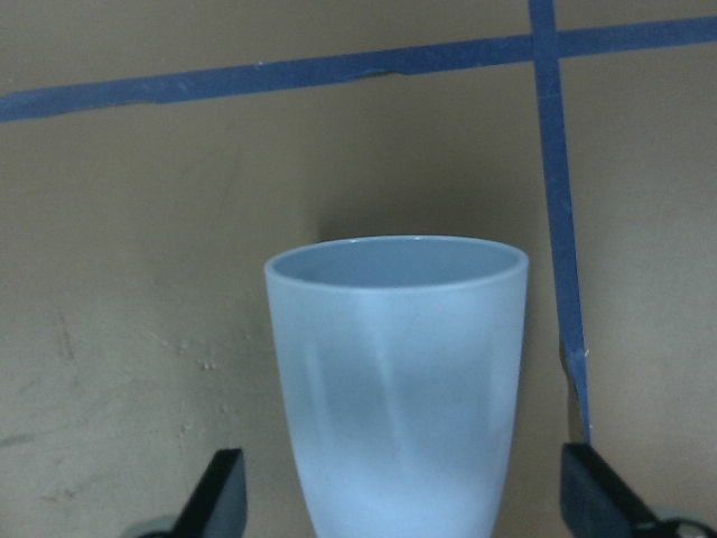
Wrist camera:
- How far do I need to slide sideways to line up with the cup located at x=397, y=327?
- 0.1 inches left.
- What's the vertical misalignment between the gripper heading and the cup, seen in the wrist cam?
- 1.8 inches up.
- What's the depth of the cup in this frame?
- 5.1 inches.
